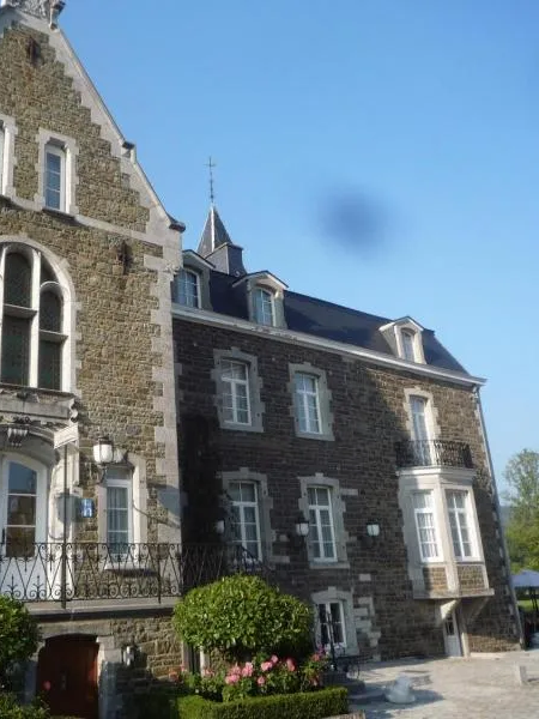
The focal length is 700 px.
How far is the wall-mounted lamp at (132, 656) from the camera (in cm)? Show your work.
Edge pixels: (133, 641), (133, 668)
True size ~ 40.7 cm
Size in the image = 668 - 641 = 27 px
Depth = focal length * true size / size in the image = 700 * 40.7 / 27 = 1055.2 cm
